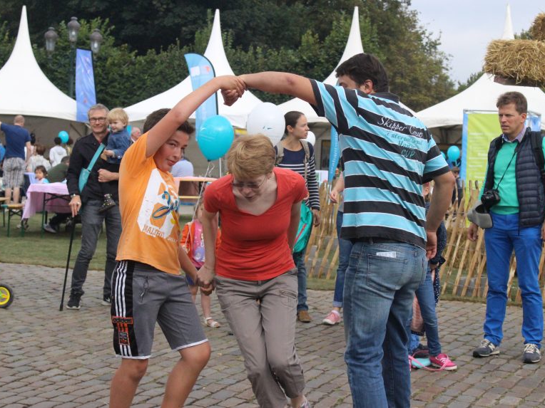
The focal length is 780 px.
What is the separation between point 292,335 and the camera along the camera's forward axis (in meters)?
4.16

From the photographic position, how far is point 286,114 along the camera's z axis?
7332mm

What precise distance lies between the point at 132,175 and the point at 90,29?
3539 cm

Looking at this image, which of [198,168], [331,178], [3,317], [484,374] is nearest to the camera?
[484,374]

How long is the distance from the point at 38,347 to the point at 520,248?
3.92 m

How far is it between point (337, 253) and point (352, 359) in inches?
274

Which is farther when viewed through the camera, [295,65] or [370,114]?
[295,65]

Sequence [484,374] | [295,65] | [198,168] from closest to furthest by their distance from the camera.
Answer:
[484,374], [198,168], [295,65]

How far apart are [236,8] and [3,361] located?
39.0 meters

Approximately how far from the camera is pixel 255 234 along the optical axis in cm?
410

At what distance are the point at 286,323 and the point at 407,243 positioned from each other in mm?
885

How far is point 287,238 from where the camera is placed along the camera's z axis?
441cm

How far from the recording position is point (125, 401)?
3.87 m

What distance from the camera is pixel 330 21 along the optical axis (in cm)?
4434

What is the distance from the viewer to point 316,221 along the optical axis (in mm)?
7527

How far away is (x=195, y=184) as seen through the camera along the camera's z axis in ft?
55.1

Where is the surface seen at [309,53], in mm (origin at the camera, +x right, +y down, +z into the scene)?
(1700, -6965, 36059)

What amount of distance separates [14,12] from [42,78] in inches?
932

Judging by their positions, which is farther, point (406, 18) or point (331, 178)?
point (406, 18)

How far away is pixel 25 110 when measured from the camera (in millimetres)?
22857

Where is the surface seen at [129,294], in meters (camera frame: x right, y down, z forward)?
(-0.71, 0.45, 3.86)

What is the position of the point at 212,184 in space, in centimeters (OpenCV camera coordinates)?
(-33, -10, 422)
